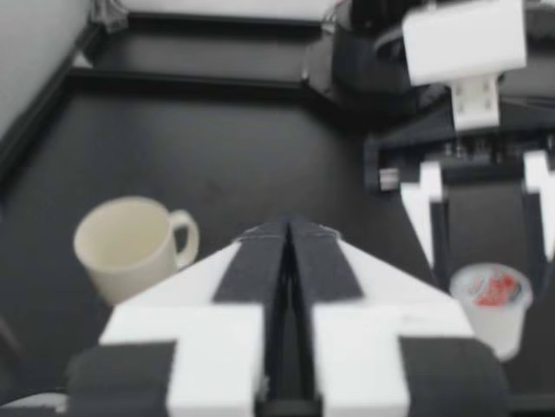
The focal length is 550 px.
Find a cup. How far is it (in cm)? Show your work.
Position in the image: (129, 248)
Edge pixels: (85, 267), (186, 212)
Size in pixels = sqrt((186 - 85)**2 + (267 - 212)**2) = 115 px
True size ~ 9.3 cm
Distance = focal length * true size / size in pixels = 550 * 9.3 / 115 = 44.5 cm
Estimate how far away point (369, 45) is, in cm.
62.0
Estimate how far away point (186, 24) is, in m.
0.81
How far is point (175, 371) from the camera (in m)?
0.06
